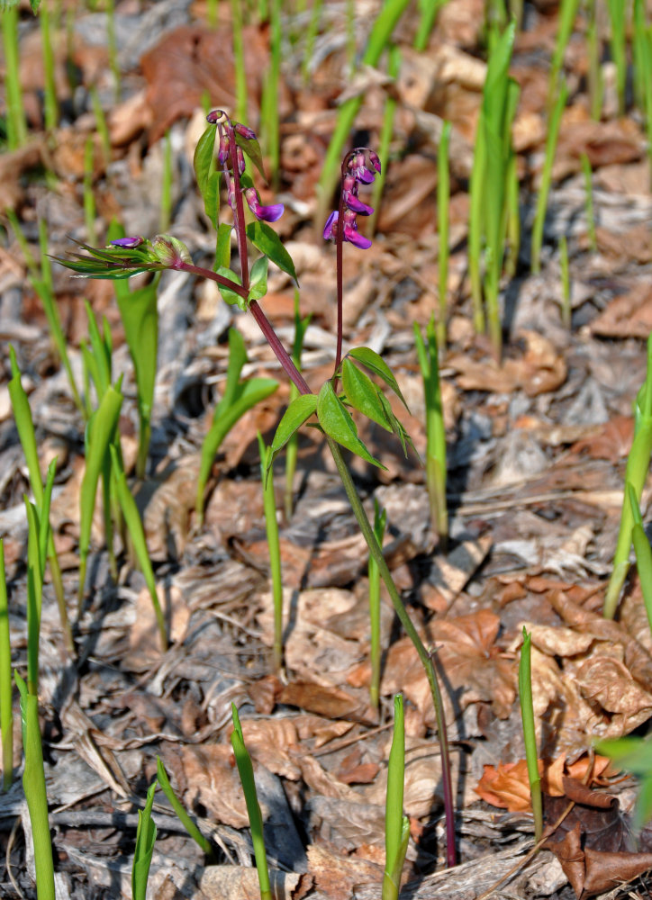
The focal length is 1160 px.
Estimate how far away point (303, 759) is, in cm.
45.8
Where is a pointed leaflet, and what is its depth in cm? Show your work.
Position in the image: (340, 424)
Opposite edges: (319, 392), (379, 468)
Span in the image = √((379 - 319)² + (468 - 392)²) = 97 px
True span ≈ 2.6 cm
Distance = focal length × true span / span in the image = 1160 × 2.6 / 97 = 31.1 cm
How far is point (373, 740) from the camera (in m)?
0.464
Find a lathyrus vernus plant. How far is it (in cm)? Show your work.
Position in the image: (249, 299)
Opposite edges: (211, 115), (454, 860)
Span in the image = √((454 - 211)² + (860 - 115)²) = 784 px
True span ≈ 21.5 cm
Distance = focal length × true span / span in the image = 1160 × 21.5 / 784 = 31.8 cm
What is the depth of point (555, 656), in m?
0.472
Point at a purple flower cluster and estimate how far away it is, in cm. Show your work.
Position in the image: (239, 156)
Opposite edges: (215, 110), (263, 220)
Span in the image = √((263 - 215)² + (220 - 110)²) = 120 px
True span ≈ 3.3 cm
Distance = focal length × true span / span in the image = 1160 × 3.3 / 120 = 31.9 cm
